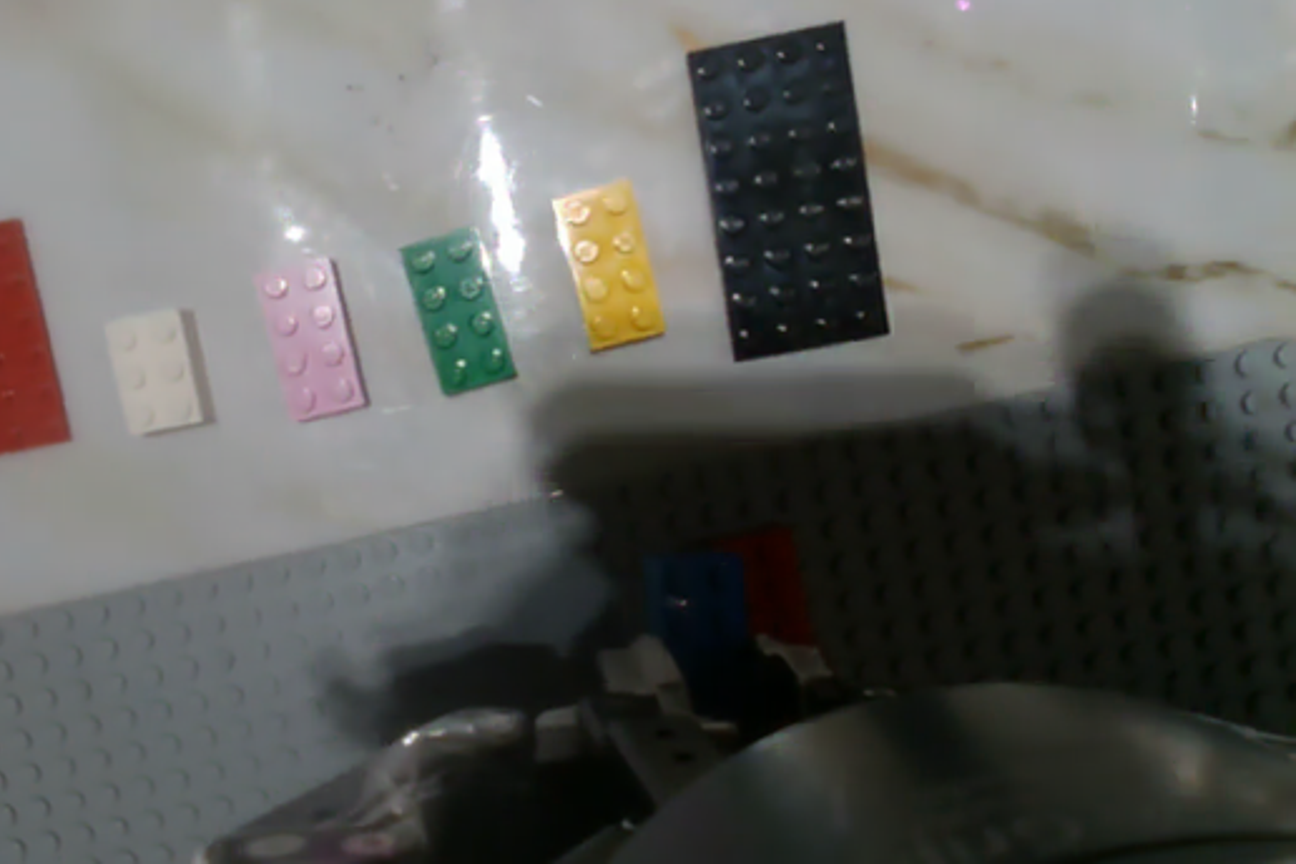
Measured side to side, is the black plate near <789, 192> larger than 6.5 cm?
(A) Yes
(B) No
B
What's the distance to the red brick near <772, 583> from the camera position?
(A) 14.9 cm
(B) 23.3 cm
B
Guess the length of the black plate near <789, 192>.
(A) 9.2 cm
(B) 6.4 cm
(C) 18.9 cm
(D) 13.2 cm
B
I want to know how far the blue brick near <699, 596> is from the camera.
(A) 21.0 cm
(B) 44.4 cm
A
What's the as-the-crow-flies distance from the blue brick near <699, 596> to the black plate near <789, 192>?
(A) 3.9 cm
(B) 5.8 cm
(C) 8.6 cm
C
